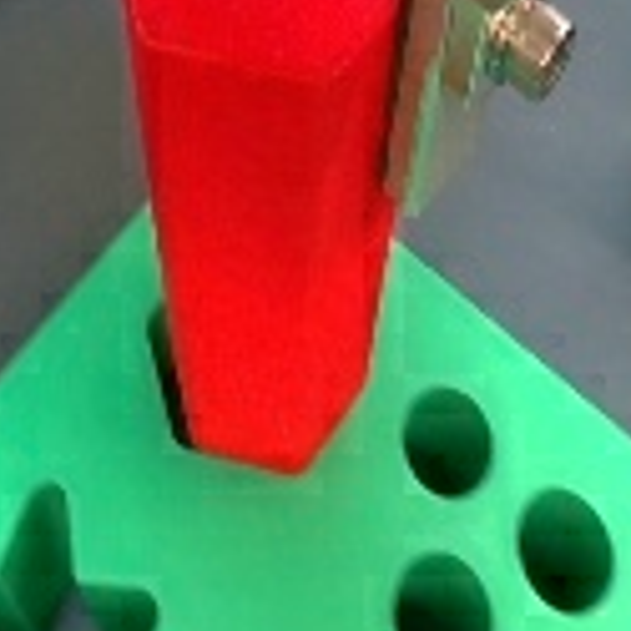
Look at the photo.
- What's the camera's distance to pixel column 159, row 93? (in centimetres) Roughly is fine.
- It's roughly 11 cm from the lens.
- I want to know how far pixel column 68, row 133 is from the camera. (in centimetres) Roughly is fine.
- It's 29 cm away.
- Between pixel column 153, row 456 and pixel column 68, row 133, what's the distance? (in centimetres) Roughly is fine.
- Just about 14 cm.
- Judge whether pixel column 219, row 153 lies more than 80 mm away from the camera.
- Yes
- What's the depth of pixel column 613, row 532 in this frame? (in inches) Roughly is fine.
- About 8 in.
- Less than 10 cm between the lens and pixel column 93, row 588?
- No
